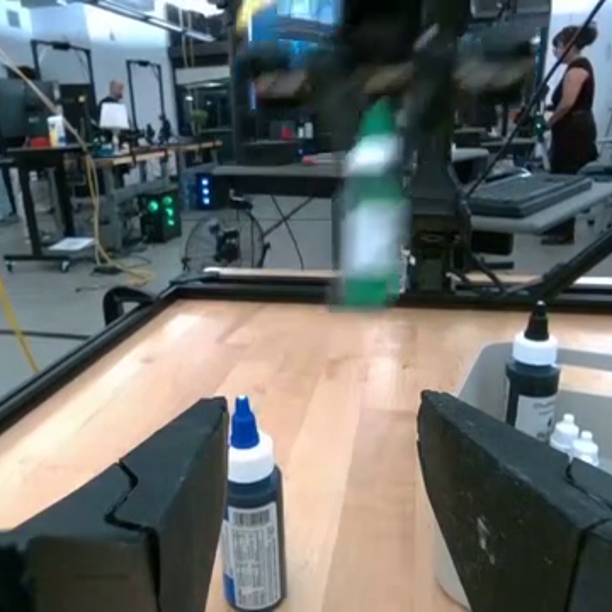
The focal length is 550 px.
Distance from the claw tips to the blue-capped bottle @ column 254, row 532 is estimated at 19 centimeters.
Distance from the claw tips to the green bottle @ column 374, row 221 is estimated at 23 centimeters.
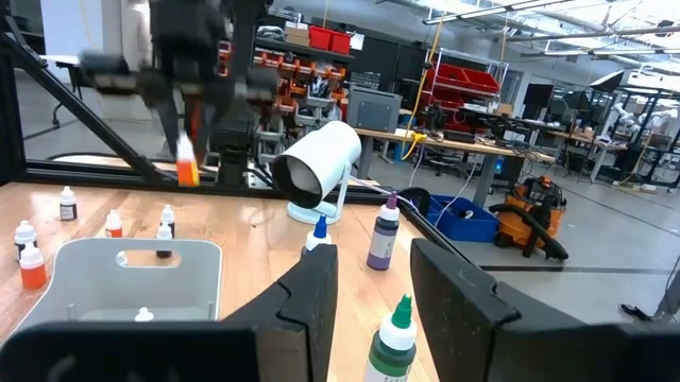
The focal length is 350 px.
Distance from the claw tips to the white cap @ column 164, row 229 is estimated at 41 centimeters.
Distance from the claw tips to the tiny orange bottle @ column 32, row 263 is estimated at 41 centimeters.
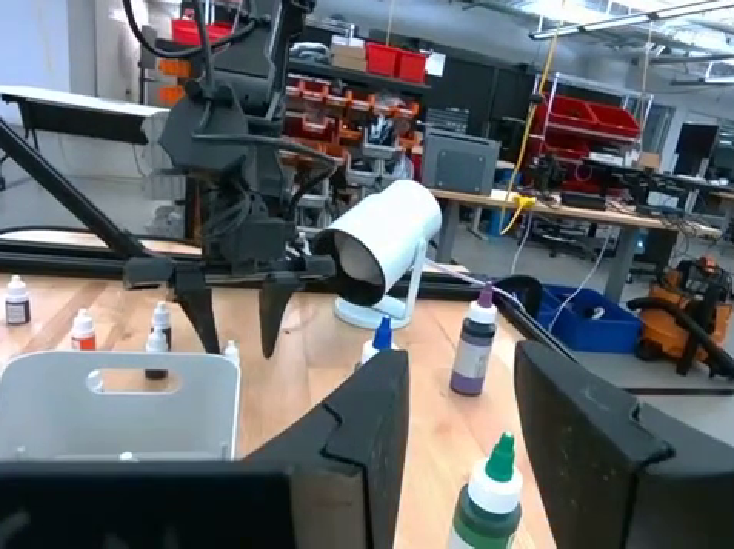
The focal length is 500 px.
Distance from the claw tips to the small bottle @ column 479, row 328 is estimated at 38 centimeters.
